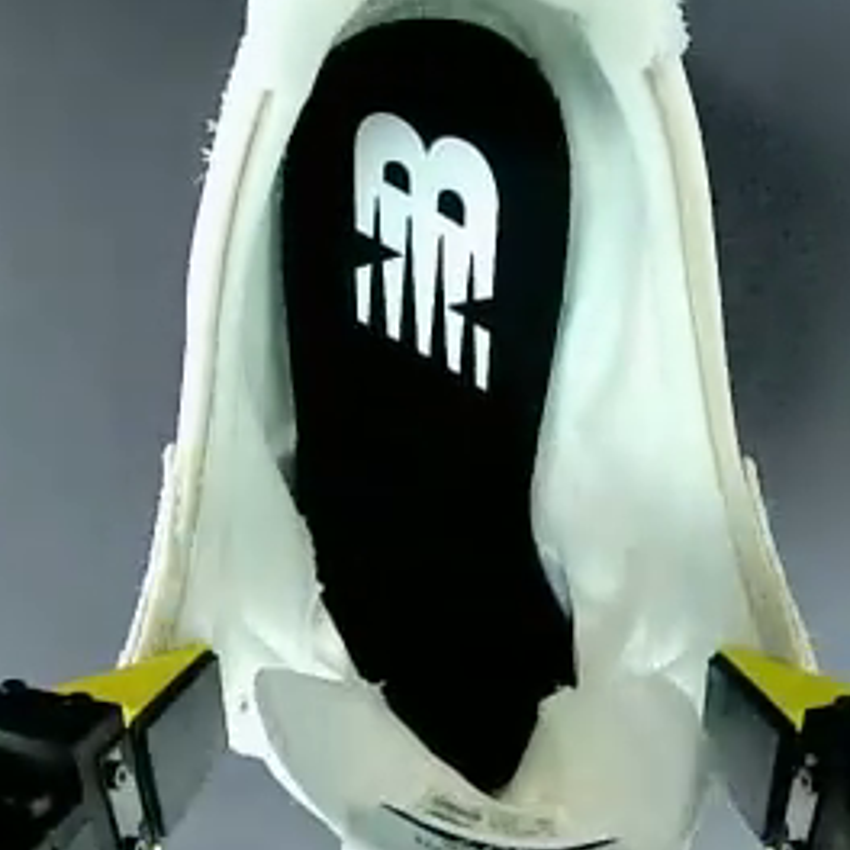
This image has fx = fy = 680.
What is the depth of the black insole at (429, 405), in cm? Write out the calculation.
Real size ≈ 5.5 cm
Opposite edges: (293, 407), (541, 404)
Size in pixels = √((541 − 293)² + (407 − 404)²) = 248 px
Distance = focal length × real size / size in pixels = 680 × 5.5 / 248 = 15.1 cm
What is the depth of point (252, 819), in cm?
26.3
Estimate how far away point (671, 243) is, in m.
0.096
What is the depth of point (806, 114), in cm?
16.5
